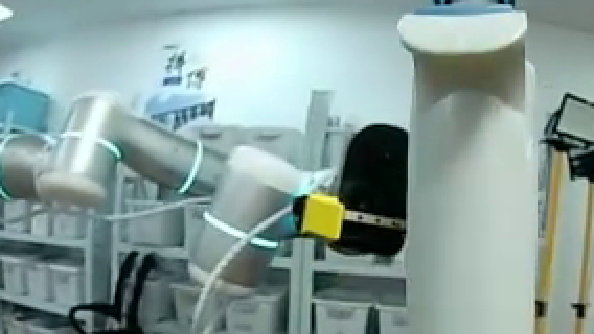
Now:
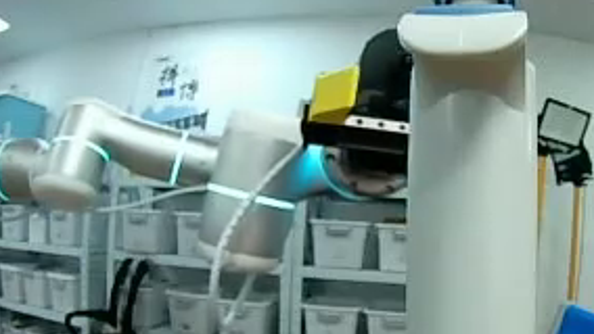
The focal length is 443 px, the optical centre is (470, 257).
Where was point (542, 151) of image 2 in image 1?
[557, 147]
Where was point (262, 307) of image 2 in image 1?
[271, 301]
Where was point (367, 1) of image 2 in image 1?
out of view
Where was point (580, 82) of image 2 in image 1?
out of view
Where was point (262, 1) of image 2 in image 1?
out of view
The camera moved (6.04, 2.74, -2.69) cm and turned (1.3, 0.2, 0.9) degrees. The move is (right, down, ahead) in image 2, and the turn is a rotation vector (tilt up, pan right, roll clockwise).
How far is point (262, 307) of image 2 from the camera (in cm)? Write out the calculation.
In image 1: (271, 301)
Lens distortion: too large to triangulate
Estimated depth: about 200.1 cm
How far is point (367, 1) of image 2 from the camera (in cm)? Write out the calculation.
In image 1: out of view, so can't triangulate
Estimated depth: about 242.6 cm
